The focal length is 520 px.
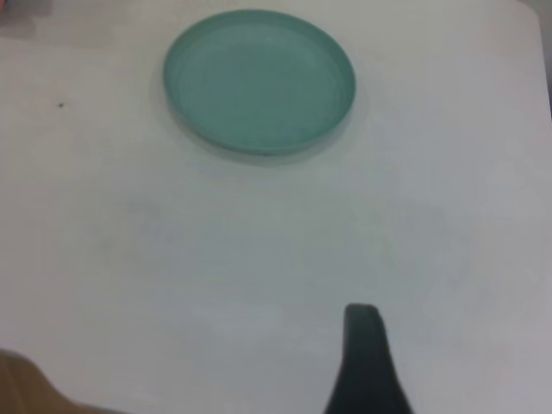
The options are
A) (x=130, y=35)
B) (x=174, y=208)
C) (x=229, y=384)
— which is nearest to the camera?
(x=229, y=384)

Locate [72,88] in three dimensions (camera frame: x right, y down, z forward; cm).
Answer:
(-20.8, -12.9, 55.2)

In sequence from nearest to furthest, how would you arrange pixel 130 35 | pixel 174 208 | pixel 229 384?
pixel 229 384, pixel 174 208, pixel 130 35

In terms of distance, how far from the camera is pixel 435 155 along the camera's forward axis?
1.806ft

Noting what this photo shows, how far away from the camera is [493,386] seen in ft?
1.42

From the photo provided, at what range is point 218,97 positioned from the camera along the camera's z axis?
1.817 feet

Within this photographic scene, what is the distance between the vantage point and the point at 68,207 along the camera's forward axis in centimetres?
48.2

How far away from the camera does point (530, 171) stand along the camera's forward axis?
0.55 m

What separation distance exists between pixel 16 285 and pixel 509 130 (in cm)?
51.3

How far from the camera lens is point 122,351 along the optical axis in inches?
16.54

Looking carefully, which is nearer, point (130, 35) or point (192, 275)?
point (192, 275)

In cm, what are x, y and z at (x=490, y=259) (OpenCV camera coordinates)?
(20.4, 4.5, 49.3)

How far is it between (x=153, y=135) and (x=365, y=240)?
235 millimetres

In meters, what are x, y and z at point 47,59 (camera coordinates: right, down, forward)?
(-0.240, -0.164, 0.569)

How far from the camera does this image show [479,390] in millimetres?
431

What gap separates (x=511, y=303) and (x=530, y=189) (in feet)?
0.44

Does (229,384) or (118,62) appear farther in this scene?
(118,62)

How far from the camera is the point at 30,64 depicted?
1.849 feet

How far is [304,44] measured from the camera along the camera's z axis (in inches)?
23.84

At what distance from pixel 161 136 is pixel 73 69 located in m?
0.13

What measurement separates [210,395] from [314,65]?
0.37 metres

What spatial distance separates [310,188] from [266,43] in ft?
0.63

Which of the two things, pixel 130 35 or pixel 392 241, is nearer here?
pixel 392 241
